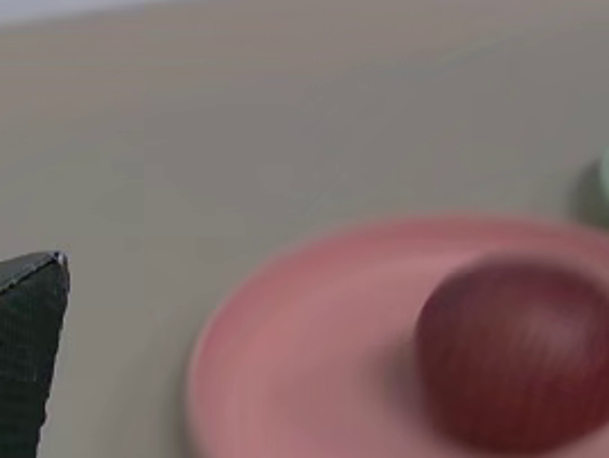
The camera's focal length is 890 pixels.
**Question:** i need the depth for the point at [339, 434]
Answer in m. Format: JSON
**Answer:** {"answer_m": 0.283}

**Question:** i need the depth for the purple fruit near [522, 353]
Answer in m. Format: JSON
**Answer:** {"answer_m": 0.252}

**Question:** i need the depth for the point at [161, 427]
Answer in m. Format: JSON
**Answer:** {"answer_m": 0.293}

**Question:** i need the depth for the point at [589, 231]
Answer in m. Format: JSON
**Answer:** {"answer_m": 0.358}

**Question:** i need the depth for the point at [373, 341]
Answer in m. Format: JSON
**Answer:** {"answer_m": 0.321}

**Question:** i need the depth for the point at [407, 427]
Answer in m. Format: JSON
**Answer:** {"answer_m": 0.286}

